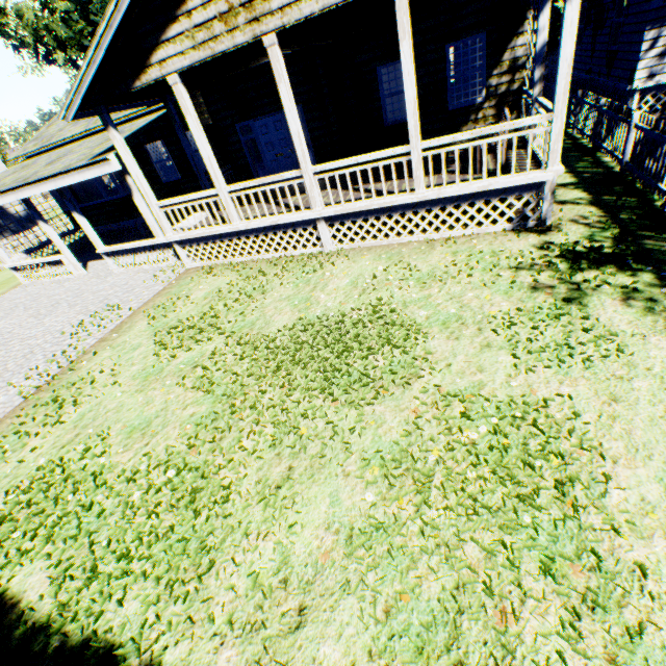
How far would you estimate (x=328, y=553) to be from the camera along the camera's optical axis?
3148mm

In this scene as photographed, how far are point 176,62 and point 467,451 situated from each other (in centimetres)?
923

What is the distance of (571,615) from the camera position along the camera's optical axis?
2.41 meters

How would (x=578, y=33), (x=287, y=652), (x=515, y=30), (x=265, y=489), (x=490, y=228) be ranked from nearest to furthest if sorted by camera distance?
(x=287, y=652)
(x=265, y=489)
(x=490, y=228)
(x=515, y=30)
(x=578, y=33)

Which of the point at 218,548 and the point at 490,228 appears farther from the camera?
the point at 490,228

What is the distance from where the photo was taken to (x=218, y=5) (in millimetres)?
6305

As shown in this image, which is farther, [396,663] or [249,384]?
[249,384]

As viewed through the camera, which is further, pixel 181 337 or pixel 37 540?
pixel 181 337

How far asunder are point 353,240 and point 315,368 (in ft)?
16.4

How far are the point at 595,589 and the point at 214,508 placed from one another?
3571 millimetres

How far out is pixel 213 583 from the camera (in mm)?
3193

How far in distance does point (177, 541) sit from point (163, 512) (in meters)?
0.50

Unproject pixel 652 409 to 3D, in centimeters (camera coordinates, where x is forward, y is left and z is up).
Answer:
(345, -331, -79)

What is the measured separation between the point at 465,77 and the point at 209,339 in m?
19.4

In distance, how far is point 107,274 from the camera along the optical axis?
12.7 m

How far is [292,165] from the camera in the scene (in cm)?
1163

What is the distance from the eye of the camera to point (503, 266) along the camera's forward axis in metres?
6.25

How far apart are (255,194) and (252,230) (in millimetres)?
4132

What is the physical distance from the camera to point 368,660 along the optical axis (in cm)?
250

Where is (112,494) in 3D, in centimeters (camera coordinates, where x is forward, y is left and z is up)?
(425, 281, -206)

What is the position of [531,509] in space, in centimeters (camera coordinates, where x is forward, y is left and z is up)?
(301, -179, -160)

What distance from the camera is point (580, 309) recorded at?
15.7 feet

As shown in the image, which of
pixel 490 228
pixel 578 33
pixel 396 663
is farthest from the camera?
pixel 578 33
